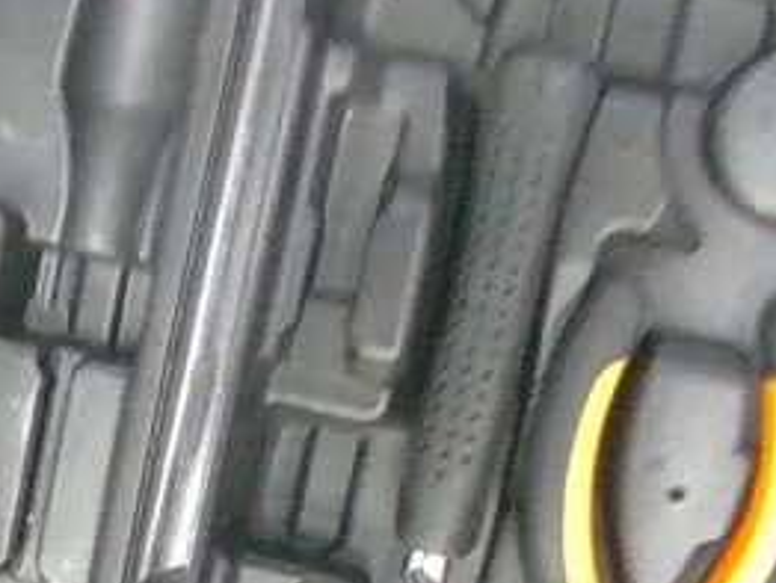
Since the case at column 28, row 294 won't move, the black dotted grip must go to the left in the image to meet it.
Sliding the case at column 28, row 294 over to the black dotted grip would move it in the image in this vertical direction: up.
